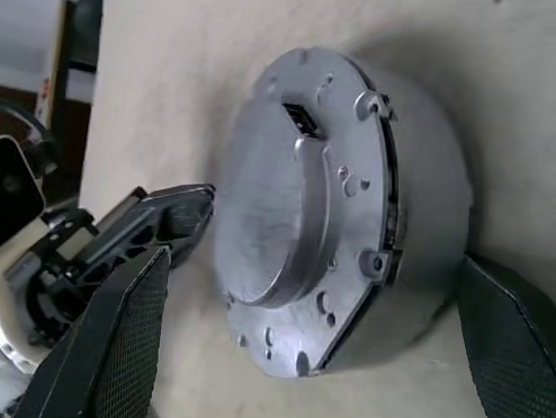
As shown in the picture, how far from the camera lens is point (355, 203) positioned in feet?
0.295

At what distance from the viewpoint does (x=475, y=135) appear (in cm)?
9.9

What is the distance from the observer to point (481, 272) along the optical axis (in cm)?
8.5

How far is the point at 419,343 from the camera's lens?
108 millimetres

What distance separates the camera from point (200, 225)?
18.8 centimetres

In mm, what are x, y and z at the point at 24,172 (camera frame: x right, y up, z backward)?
(-109, 15, -184)

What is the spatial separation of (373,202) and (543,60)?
45 mm

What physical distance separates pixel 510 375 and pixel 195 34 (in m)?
0.234

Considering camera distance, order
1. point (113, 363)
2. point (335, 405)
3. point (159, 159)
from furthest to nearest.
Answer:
point (159, 159)
point (335, 405)
point (113, 363)

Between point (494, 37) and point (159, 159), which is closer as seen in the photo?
point (494, 37)

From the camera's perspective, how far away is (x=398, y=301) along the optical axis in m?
0.091

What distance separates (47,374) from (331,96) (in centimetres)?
7.7

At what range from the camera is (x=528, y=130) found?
0.090 m

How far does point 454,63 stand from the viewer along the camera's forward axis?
0.105 m

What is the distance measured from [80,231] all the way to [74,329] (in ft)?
0.388

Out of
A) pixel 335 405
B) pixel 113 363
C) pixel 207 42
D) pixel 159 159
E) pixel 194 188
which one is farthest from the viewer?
pixel 159 159

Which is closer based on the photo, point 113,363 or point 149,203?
point 113,363

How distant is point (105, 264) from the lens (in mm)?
176

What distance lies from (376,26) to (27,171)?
153mm

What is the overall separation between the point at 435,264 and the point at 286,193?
0.035 metres

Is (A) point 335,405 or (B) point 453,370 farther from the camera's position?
(A) point 335,405

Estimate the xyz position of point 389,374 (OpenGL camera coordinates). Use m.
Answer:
(0.029, -0.042, -0.116)

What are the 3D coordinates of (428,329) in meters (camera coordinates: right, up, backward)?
(0.035, -0.028, -0.106)
